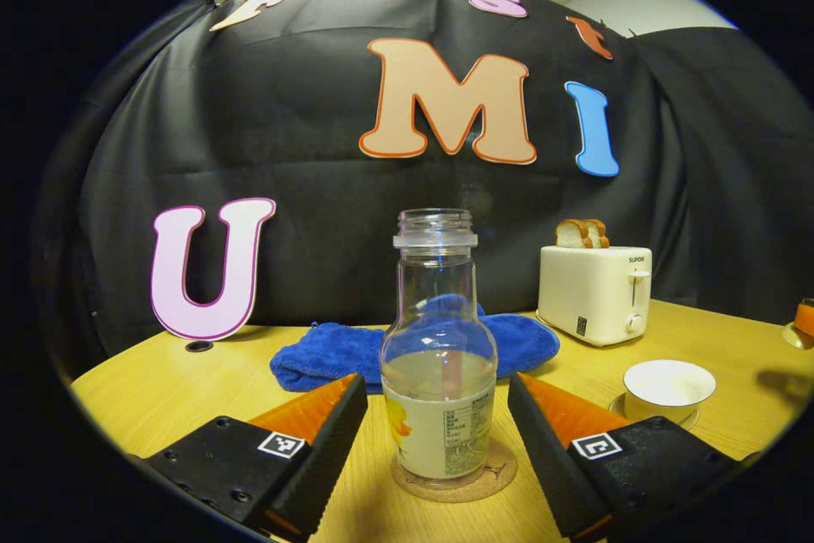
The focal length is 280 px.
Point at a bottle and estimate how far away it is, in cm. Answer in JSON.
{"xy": [439, 359], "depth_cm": 10.7}
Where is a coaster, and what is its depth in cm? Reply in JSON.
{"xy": [504, 461], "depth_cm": 14.4}
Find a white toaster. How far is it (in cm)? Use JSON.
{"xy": [597, 278], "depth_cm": 34.3}
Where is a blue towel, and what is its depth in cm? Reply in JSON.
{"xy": [335, 352], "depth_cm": 29.8}
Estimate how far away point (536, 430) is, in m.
0.088
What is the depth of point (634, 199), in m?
0.573
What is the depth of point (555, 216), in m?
0.554
